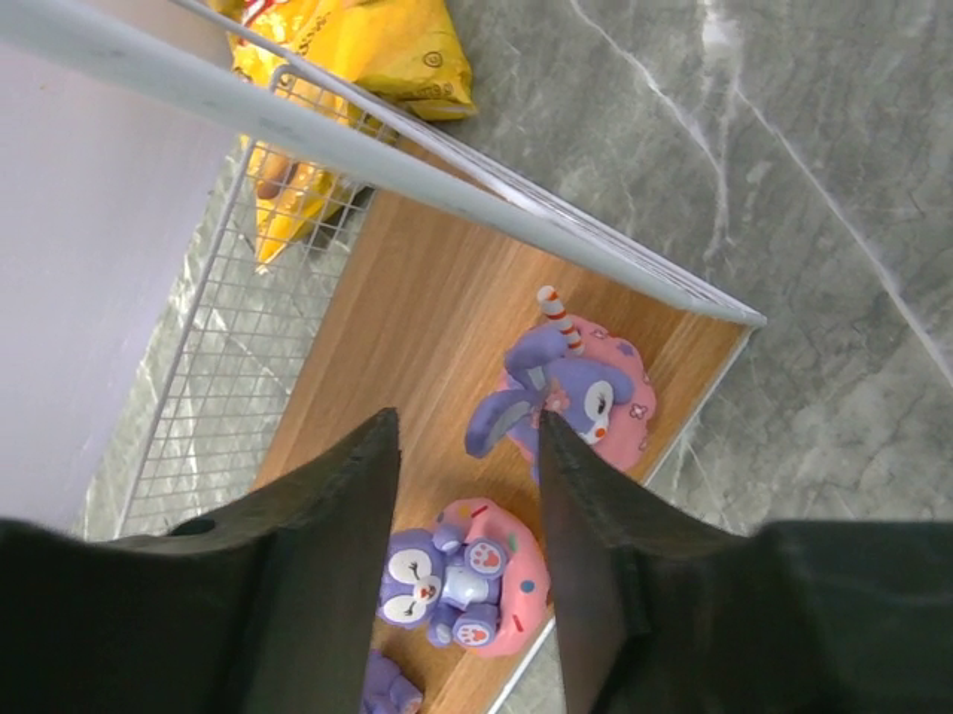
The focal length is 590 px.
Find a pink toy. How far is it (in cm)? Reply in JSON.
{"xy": [471, 579], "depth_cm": 22.1}
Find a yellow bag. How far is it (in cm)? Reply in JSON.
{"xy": [395, 48], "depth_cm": 26.6}
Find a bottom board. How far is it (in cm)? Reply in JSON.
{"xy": [435, 296], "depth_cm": 27.3}
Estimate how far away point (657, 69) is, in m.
0.226
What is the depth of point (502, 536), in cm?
22.3
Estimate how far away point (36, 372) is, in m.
0.445
